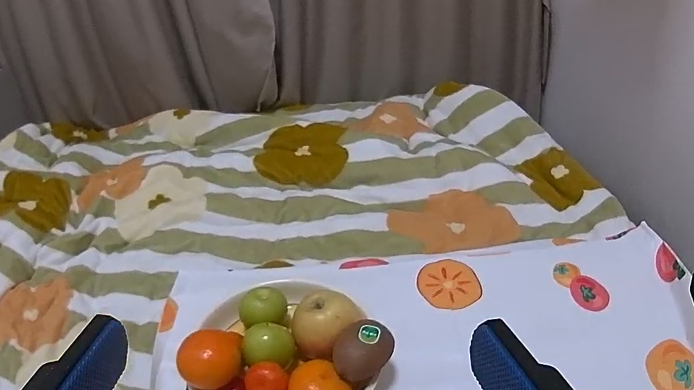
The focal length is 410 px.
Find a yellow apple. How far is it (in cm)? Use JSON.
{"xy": [324, 325], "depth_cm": 37.0}
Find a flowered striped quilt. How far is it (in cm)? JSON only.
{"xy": [304, 195], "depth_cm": 97.4}
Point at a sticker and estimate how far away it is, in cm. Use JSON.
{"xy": [370, 333], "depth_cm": 34.3}
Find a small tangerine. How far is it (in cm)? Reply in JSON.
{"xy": [267, 381], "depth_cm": 33.2}
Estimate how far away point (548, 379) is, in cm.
7.1
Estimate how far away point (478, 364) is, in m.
0.096
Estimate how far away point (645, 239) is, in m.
0.450
